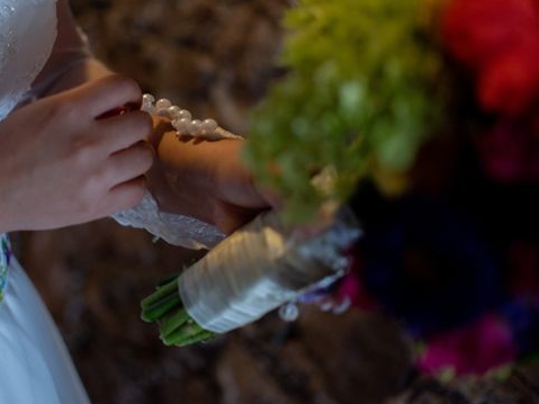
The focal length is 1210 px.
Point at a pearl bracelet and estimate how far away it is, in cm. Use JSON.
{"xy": [185, 120], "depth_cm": 77.6}
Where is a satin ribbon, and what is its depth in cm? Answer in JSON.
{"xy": [264, 269], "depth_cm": 62.9}
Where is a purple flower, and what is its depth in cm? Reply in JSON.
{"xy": [427, 262], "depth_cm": 51.7}
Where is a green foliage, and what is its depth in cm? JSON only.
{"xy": [350, 87], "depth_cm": 51.4}
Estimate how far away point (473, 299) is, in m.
0.508
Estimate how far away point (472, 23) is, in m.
0.496
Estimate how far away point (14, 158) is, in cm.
68.4
